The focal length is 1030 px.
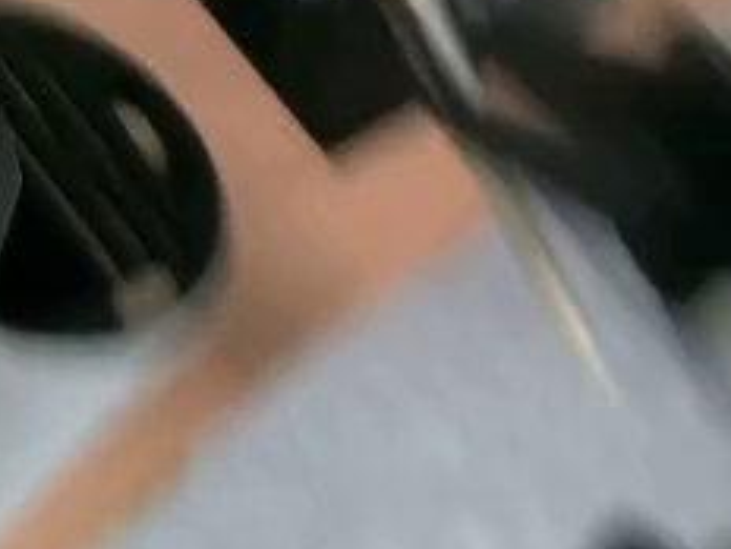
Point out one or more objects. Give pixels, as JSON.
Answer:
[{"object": "holder", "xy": [64, 446]}]

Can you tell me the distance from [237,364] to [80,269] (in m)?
0.29

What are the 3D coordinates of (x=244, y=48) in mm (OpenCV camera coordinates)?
(-89, -165, 739)

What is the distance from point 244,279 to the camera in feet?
2.00

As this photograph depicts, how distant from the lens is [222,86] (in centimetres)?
70.0

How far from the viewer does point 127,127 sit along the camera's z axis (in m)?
0.34

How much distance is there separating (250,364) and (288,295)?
6.5 cm

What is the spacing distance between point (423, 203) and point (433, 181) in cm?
3.2

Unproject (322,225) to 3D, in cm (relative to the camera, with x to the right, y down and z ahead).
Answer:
(-2.9, -3.4, 69.5)

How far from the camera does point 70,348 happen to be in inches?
10.97

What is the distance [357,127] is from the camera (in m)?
0.78

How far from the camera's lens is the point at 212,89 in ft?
2.27

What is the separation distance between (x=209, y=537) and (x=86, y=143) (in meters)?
1.10

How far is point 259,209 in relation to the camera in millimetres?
660

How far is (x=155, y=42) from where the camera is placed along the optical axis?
675 mm
